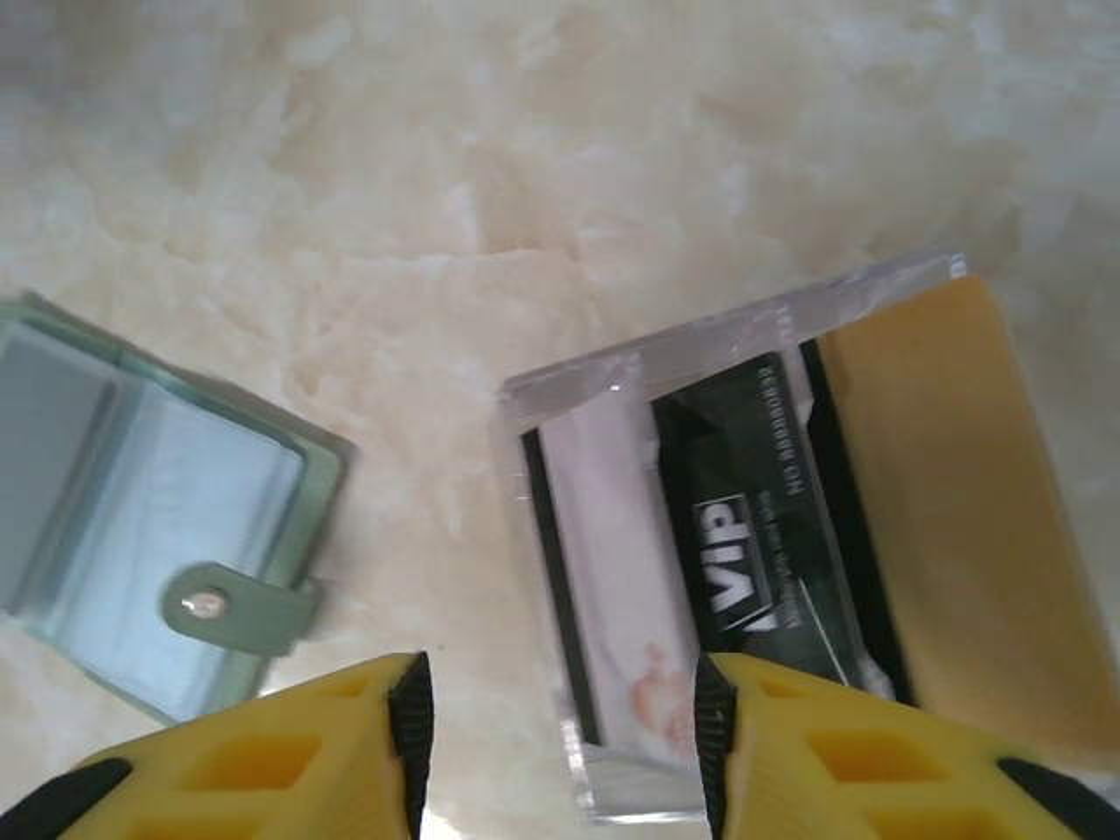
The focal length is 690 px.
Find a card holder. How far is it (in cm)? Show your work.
Position in the image: (312, 476)
Edge pixels: (67, 656), (195, 374)
Size in pixels = sqrt((195 - 67)**2 + (656 - 374)**2) = 310 px
True size ~ 10.3 cm
Depth = focal length * true size / size in pixels = 690 * 10.3 / 310 = 22.9 cm
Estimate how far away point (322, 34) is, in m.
0.245
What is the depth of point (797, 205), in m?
0.201
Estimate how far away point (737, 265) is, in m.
0.203
